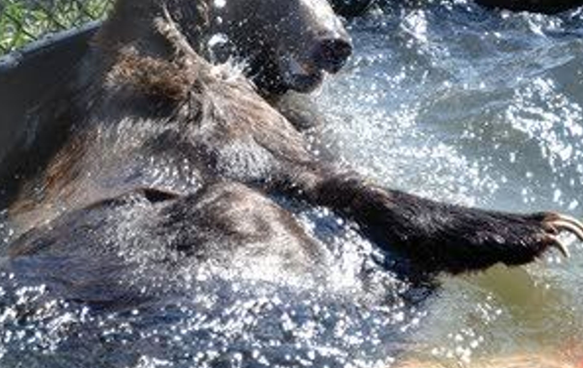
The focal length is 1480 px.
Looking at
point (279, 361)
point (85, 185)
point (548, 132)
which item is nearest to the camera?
point (279, 361)

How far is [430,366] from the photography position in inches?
151

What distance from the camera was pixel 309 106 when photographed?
558 centimetres

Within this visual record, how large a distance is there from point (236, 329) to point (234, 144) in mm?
979

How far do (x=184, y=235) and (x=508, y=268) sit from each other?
39.2 inches

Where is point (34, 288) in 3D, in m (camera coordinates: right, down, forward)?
(-0.70, 0.28, 4.06)

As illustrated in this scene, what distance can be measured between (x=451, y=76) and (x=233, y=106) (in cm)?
130

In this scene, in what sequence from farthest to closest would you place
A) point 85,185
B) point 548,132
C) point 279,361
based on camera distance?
point 548,132
point 85,185
point 279,361

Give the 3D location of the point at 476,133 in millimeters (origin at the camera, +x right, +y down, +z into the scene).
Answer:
(680, -185, 5428)

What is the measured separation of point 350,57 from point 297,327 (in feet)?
6.89

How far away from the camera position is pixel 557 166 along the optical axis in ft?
17.0

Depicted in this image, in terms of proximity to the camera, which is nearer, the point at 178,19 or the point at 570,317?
the point at 570,317

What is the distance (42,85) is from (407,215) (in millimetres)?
1693

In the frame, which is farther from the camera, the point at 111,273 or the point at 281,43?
the point at 281,43

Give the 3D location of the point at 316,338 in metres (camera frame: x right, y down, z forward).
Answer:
(0.06, 0.40, 3.86)

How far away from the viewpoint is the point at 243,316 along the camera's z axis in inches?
153

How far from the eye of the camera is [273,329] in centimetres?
387

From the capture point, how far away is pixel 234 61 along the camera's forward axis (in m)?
5.51

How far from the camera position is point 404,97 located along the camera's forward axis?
18.9 feet

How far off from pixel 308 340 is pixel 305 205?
770 mm

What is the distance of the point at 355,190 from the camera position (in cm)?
443

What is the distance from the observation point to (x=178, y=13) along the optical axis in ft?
17.3

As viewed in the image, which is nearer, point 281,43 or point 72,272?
point 72,272
